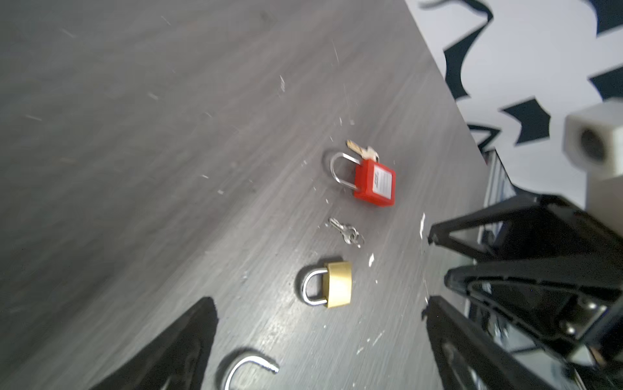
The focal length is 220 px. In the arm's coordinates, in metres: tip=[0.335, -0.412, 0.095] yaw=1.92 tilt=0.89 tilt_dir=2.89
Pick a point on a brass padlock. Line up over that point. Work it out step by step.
Brass padlock: at (338, 285)
Spot straight below the gripper: (250, 283)
Gap right in the image ≈ 0.076 m
Gap up in the image ≈ -0.008 m
Image right, in the arm's axes = (cos(yaw), sin(yaw)) = (cos(1.92), sin(1.92)) = (-0.342, 0.940)
Image up, in the arm's axes = (-sin(yaw), cos(yaw)) = (-0.940, -0.342)
Move = gap right · image right + gap up · image up = 0.076 · (-0.342, 0.940) + (-0.008) · (-0.940, -0.342) = (-0.018, 0.074) m
New position = tip + move = (0.335, -0.412) + (-0.018, 0.074) = (0.317, -0.338) m
Length of the move = √((-0.018)² + 0.074²) = 0.076 m
Lined up to begin with (within 0.02 m)? 0.076 ≥ 0.02, so no
